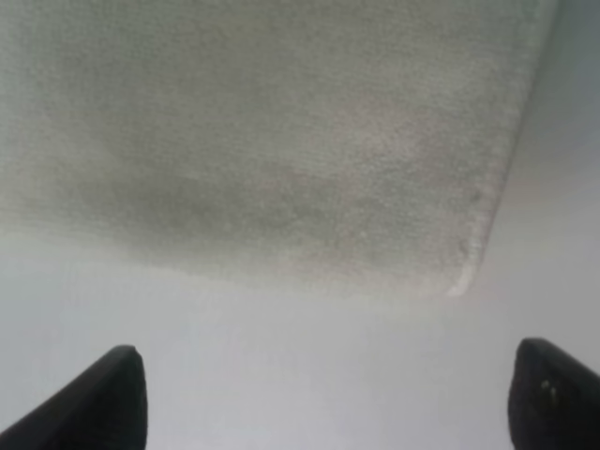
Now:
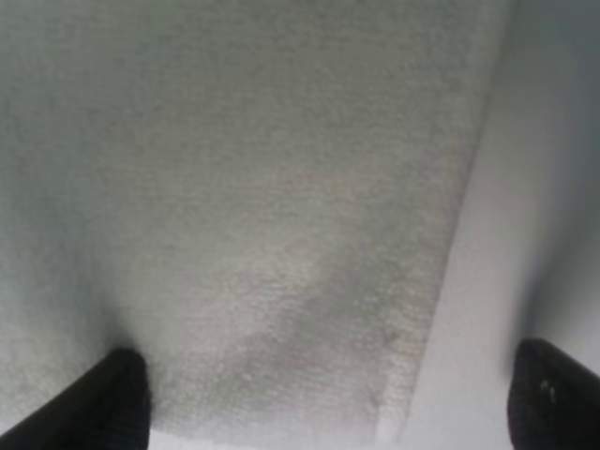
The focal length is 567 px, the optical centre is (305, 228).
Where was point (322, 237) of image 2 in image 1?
[424, 123]
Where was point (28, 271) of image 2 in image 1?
[206, 126]
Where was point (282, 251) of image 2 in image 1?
[393, 132]
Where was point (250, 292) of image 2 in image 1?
[364, 163]
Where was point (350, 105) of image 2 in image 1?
[460, 21]
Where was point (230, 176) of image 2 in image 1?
[365, 67]
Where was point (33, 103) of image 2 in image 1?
out of view
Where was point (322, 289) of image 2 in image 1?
[418, 166]
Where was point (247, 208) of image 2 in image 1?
[374, 93]
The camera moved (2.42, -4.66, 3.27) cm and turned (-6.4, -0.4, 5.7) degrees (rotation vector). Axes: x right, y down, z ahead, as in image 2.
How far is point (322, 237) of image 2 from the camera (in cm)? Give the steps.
Match in image 1: (424, 123)
Lens distortion: small
Without the rotation = (424, 123) rotated by (6.4, 0.4, -5.7) degrees = (417, 44)
Disparity in y = 44 - 237 = -193 px
Pixels from centre = 44 - 228 = -184 px
Depth = (focal length * move down - pixels from centre * move ahead) / disparity = (567 * (-4.66) - (-184) * 3.27) / (-193) = (-2642.22 - (-601.68)) / (-193) = -2040.54 / (-193) = 10.6 cm
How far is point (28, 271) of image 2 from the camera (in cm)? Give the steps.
Match in image 1: (206, 126)
Lens distortion: small
Without the rotation = (206, 126) rotated by (6.4, 0.4, -5.7) degrees = (194, 70)
Disparity in y = 70 - 271 = -201 px
Pixels from centre = 70 - 228 = -158 px
Depth = (focal length * move down - pixels from centre * move ahead) / disparity = (567 * (-4.66) - (-158) * 3.27) / (-201) = (-2642.22 - (-516.66)) / (-201) = -2125.56 / (-201) = 10.6 cm
